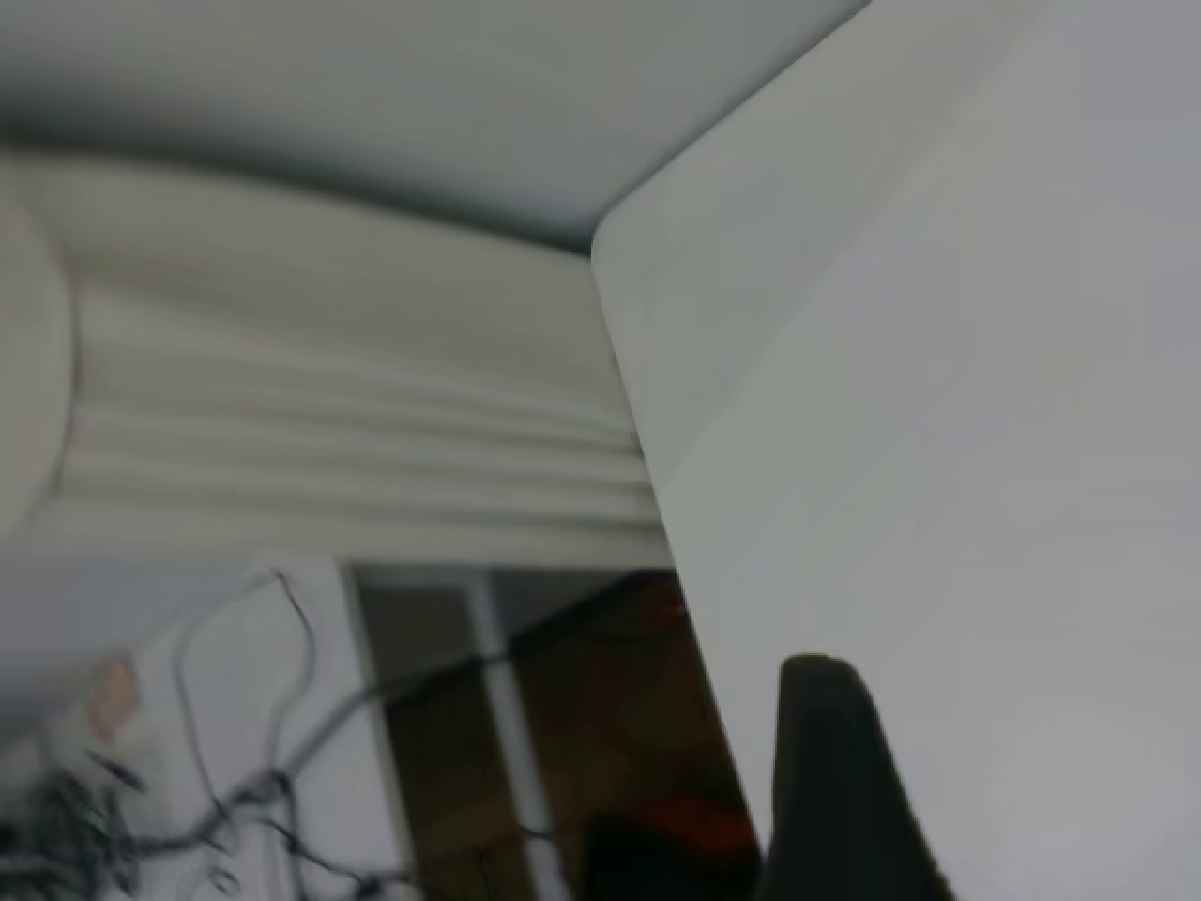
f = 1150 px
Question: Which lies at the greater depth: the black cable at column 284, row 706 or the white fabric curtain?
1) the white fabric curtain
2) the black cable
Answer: 2) the black cable

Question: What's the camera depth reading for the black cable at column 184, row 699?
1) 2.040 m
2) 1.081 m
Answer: 2) 1.081 m

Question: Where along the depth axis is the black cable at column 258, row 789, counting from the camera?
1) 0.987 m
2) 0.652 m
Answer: 1) 0.987 m

